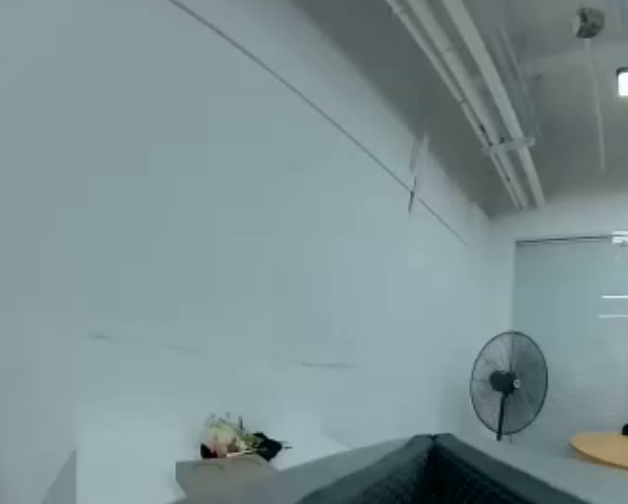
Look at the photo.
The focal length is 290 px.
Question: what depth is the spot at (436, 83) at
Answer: ~220.2 cm

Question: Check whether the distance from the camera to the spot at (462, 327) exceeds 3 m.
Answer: no

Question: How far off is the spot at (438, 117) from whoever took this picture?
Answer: ~217.5 cm

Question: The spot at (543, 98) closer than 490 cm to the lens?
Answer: yes

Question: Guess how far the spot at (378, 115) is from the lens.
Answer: ~167.6 cm

